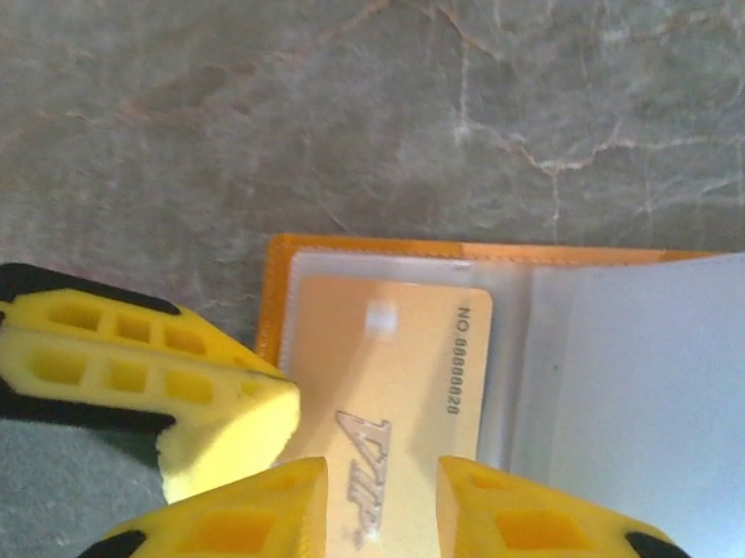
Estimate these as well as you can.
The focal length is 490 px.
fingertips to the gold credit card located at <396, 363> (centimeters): 3.3
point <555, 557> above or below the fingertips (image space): below
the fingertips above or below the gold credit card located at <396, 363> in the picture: below
